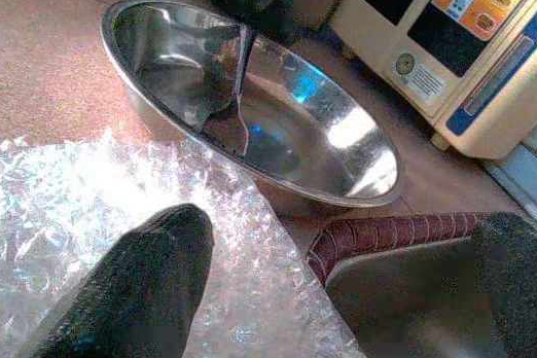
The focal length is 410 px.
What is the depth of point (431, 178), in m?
0.337
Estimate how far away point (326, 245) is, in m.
0.200
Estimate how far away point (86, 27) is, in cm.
22.4
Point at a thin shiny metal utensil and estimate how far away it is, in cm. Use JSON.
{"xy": [223, 126], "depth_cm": 22.5}
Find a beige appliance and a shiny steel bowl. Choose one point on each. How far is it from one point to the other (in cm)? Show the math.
Beige appliance: at (485, 45), depth ≈ 32.9 cm
Shiny steel bowl: at (317, 148), depth ≈ 26.6 cm
Offset across the image ≈ 16.5 cm
Depth offset = 32.9 - 26.6 = 6.3 cm
Distance = √(offset across the image² + depth offset²) = √(16.5² + 6.3²) = 17.7 cm
